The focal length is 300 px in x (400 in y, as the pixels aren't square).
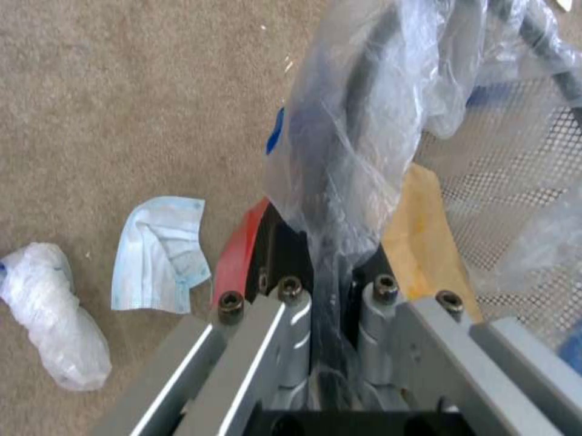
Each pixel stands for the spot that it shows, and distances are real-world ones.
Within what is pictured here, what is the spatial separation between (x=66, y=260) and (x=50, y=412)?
12.8cm

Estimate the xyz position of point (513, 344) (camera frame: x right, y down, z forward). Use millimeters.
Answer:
(54, 23, 71)

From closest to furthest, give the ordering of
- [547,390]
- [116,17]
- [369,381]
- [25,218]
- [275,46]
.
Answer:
[547,390] < [369,381] < [25,218] < [116,17] < [275,46]

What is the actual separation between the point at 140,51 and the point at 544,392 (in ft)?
1.55

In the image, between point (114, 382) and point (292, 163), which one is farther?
point (114, 382)

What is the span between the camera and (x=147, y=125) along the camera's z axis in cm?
39.5

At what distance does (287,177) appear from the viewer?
0.388 feet

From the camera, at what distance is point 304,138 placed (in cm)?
11.2

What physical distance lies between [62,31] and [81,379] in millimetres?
322

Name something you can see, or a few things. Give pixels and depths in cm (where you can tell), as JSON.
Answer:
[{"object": "crumpled white wad", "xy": [52, 324], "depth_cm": 29.6}, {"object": "pale blue face mask", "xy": [161, 255], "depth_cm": 36.3}, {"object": "crinkled clear liner bag", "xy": [357, 120]}]

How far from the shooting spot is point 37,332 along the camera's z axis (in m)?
0.30

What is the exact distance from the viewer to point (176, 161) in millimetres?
401

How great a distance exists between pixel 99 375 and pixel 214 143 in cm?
25.1

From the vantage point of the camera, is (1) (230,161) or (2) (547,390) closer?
(2) (547,390)

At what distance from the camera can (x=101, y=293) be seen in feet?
1.17

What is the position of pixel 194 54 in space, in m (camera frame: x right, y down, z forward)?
(-0.139, -0.177, 0.425)

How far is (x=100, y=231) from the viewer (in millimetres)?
363

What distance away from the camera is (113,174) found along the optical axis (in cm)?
37.5
